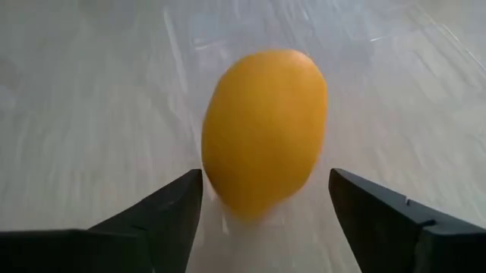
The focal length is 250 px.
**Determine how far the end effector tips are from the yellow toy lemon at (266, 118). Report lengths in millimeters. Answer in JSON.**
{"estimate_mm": 30}

